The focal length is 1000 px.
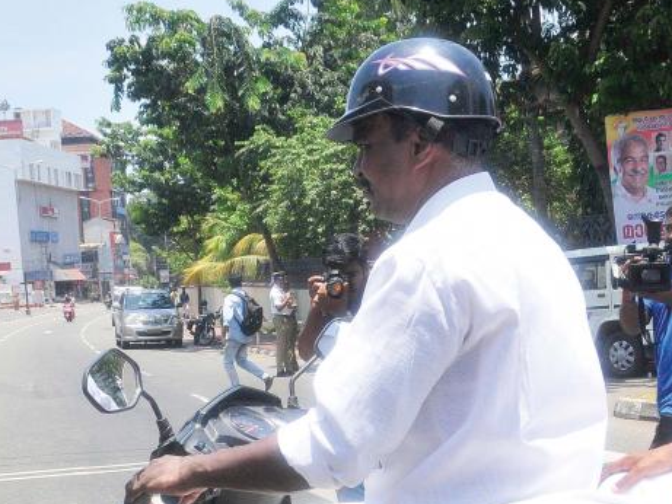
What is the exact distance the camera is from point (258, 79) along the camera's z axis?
23674mm

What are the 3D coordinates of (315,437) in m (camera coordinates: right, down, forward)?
(-0.03, 0.31, 1.65)

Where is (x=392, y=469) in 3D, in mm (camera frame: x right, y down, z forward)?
(99, 381, 1732)

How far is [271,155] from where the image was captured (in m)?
22.7

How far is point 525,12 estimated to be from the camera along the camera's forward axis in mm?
13553

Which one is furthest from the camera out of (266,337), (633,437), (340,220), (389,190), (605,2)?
(266,337)

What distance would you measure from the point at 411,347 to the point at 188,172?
89.7ft

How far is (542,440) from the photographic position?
66.3 inches

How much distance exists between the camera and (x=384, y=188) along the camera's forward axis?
1933 millimetres

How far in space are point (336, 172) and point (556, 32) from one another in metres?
7.76

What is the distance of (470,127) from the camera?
6.19 ft

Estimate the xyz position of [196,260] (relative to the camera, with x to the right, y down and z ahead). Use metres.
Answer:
(-5.74, 0.34, 41.52)

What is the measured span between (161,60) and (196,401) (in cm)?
1274

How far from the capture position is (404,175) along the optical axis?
1905mm

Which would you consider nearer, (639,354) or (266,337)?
(639,354)

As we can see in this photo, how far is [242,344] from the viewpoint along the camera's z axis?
1332cm

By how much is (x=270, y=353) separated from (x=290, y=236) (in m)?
2.84

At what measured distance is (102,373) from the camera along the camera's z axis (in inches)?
98.6

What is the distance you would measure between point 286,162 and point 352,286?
55.0 ft

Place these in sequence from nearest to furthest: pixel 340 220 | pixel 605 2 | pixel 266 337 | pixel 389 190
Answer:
pixel 389 190, pixel 605 2, pixel 340 220, pixel 266 337

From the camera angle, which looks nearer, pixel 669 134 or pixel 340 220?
pixel 669 134

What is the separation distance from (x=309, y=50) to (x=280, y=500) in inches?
959

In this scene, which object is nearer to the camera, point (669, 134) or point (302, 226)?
point (669, 134)
